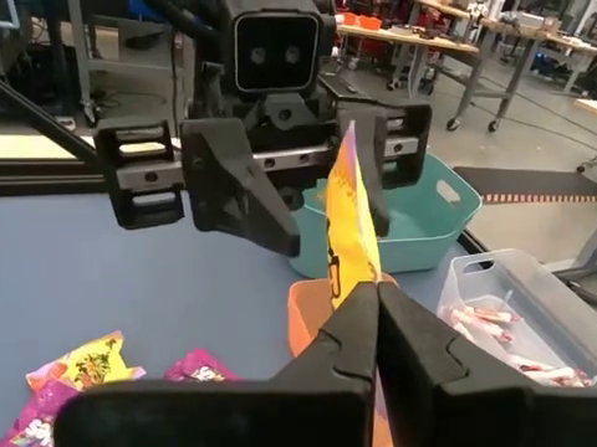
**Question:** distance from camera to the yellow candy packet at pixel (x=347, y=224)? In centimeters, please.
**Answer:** 13.2 cm

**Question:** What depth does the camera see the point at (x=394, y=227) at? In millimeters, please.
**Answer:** 656 mm

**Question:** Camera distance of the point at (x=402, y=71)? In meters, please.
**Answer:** 4.154 m

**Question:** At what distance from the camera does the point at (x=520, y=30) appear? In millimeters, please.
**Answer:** 3228 mm

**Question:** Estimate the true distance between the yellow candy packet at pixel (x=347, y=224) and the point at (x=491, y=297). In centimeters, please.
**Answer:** 49.3 cm

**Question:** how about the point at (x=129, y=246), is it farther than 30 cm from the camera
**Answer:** Yep

